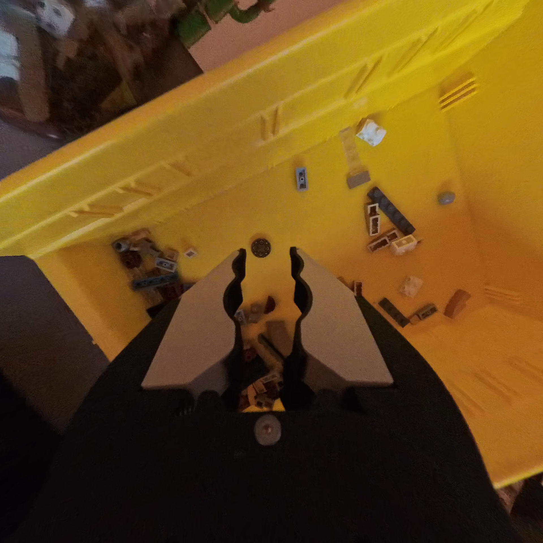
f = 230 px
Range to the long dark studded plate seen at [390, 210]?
around 17.3 cm
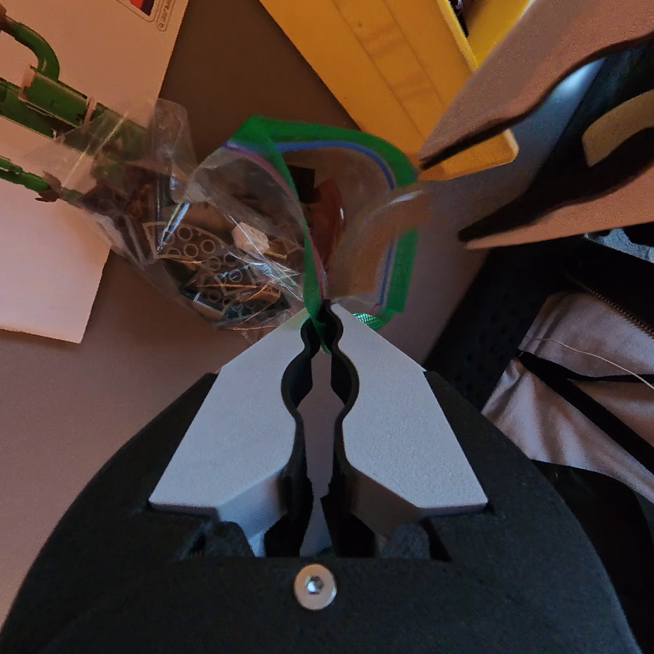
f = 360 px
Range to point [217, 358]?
around 21.7 cm
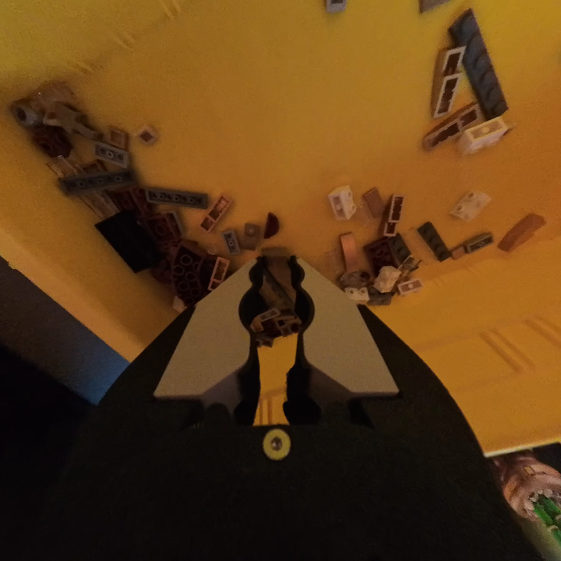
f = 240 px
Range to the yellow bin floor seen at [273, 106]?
around 11.4 cm
